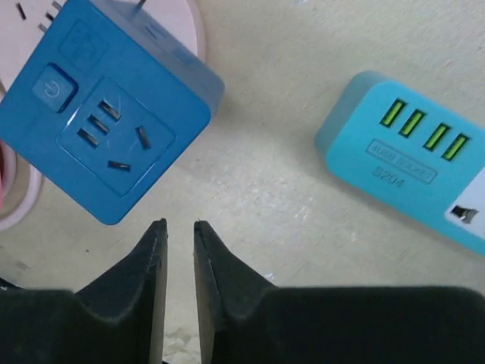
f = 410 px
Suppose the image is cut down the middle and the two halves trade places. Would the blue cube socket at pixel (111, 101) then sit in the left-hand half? No
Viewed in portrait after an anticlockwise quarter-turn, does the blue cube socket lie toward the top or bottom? Bottom
